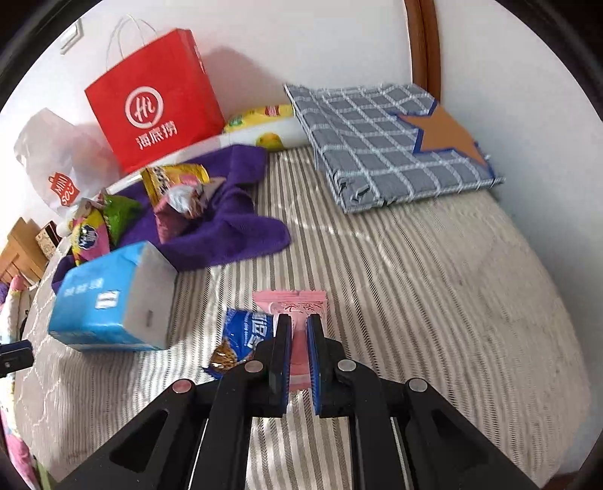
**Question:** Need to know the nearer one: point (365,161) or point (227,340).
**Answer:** point (227,340)

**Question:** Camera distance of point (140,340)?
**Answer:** approx. 13.8 cm

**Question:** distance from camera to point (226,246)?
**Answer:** approx. 20.3 cm

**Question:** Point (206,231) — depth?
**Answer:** approx. 19.1 cm

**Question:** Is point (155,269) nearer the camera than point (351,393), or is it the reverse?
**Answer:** point (351,393)

